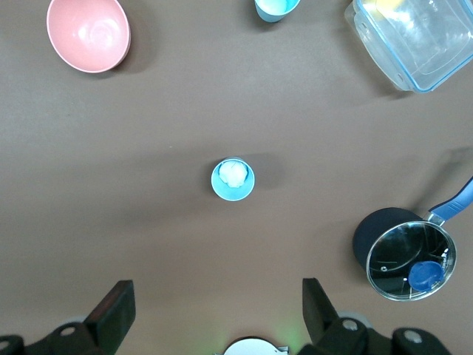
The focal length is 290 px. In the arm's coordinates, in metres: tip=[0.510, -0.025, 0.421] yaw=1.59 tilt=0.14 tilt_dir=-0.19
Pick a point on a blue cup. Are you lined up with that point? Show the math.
Blue cup: pixel (222, 188)
Going straight down, the gripper lands at: (236, 155)
Offset right in the image ~ -0.027 m
Offset up in the image ~ -0.057 m
Image right, in the arm's axes = (cos(yaw), sin(yaw)) = (cos(1.59), sin(1.59)) = (-0.019, 1.000)
Image up, in the arm's axes = (-sin(yaw), cos(yaw)) = (-1.000, -0.019)
Move = offset right * image right + offset up * image up = -0.027 * (-0.019, 1.000) + (-0.057) * (-1.000, -0.019) = (0.058, -0.026) m
Goal = tip + move = (0.510, -0.025) + (0.058, -0.026) = (0.568, -0.051) m
Length of the move = sqrt(0.058**2 + (-0.026)**2) = 0.064 m
Lined up (within 0.02 m)? 0.064 >= 0.02, so no
